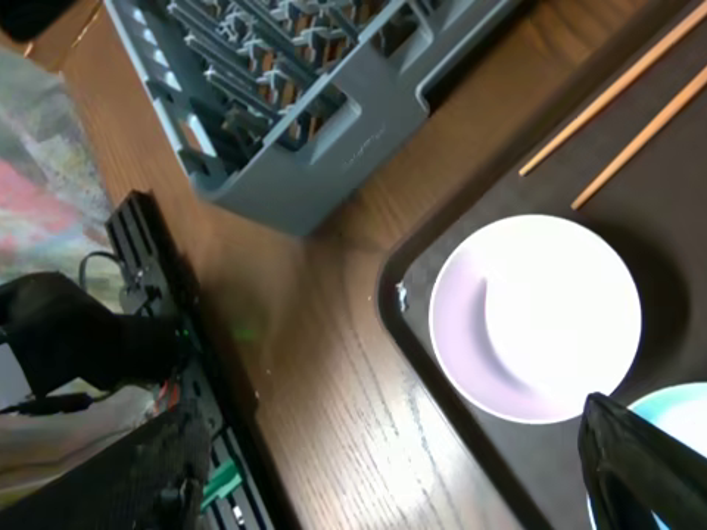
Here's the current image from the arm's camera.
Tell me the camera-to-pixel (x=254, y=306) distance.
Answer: 454 millimeters.
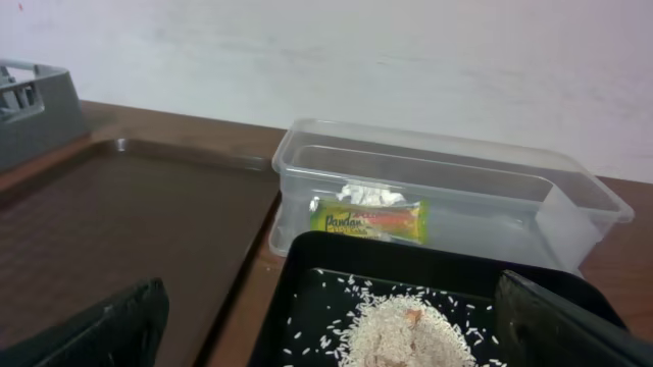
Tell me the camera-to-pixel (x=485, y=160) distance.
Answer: 387 millimeters.
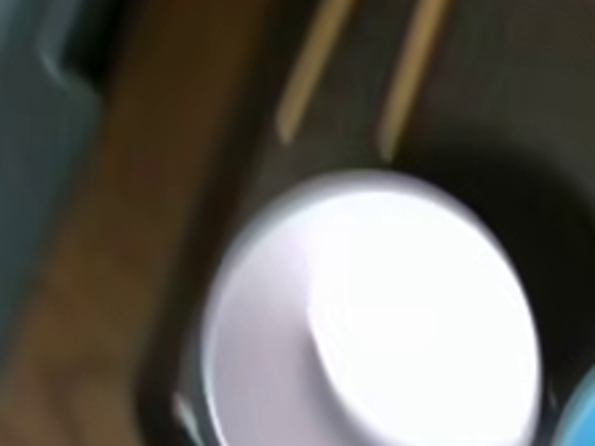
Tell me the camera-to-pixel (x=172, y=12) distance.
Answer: 396 millimeters.
